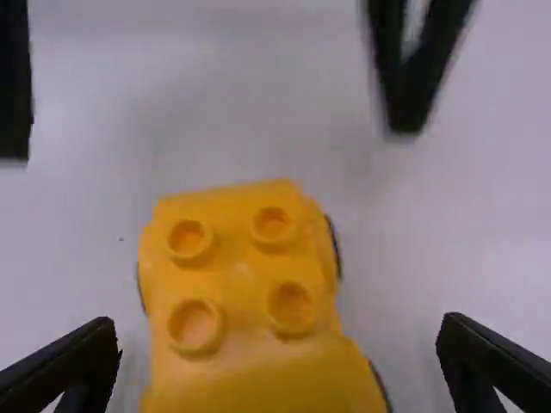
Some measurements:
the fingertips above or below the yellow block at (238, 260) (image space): Below.
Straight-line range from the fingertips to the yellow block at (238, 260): 34 mm.
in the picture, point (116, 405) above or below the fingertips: Below.
